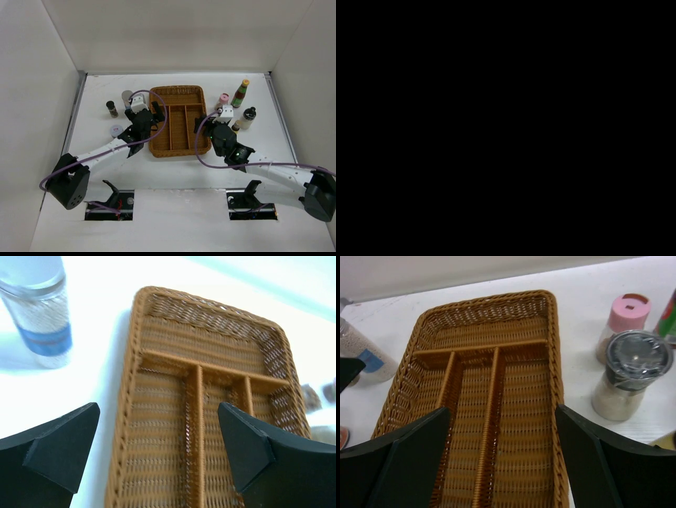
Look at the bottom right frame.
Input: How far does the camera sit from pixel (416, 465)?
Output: 9.5 cm
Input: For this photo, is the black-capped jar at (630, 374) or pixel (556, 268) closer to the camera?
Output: the black-capped jar at (630, 374)
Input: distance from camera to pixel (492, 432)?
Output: 29.9 cm
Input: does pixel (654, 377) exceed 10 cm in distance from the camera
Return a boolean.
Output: true
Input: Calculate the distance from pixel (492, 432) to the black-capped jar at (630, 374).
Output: 19.1 cm
